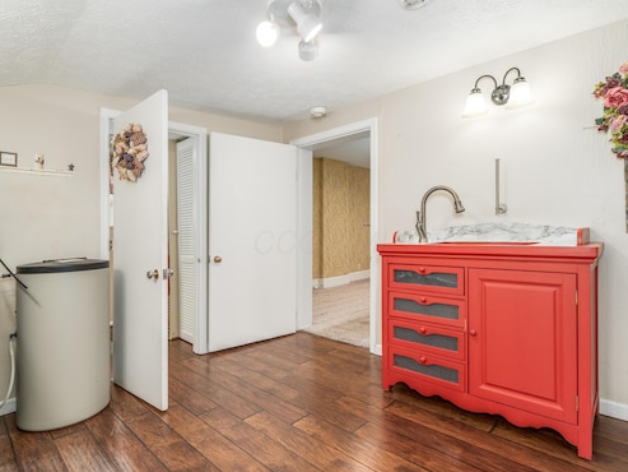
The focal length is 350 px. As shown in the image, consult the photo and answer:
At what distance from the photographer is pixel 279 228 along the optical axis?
3724 millimetres

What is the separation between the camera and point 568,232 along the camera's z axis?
203 centimetres

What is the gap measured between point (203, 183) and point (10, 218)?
1365 millimetres

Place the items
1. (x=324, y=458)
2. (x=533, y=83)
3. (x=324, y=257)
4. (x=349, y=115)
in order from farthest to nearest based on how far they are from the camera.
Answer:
1. (x=324, y=257)
2. (x=349, y=115)
3. (x=533, y=83)
4. (x=324, y=458)

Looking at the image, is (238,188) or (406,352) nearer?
(406,352)

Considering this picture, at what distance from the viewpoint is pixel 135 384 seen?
8.21ft

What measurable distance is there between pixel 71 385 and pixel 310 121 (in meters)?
2.95

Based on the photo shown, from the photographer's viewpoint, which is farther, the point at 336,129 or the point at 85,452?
the point at 336,129

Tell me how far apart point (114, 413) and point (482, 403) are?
2226 mm

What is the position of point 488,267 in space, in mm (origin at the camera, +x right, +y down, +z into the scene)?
(978, 174, 1913)

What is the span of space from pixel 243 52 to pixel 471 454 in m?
2.63

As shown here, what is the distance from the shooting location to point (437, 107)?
107 inches

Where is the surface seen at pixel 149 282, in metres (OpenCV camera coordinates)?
(-1.05, 0.30, 2.34)

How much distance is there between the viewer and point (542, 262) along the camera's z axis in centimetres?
172

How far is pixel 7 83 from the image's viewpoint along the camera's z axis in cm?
239

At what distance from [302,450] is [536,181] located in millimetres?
2130

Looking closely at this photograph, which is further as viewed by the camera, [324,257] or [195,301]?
[324,257]

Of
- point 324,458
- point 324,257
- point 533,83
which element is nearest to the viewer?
point 324,458

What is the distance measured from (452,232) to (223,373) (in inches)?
82.1

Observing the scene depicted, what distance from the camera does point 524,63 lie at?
7.48 ft

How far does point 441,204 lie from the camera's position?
270cm

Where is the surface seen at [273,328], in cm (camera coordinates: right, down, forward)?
(-41, 96, 368)

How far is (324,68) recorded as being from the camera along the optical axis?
8.29ft
